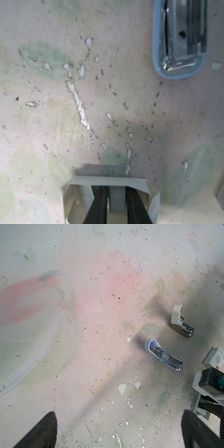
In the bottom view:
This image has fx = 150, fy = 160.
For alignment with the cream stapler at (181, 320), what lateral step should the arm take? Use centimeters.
right 15.7 cm
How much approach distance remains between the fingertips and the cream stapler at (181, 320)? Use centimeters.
27.1 cm
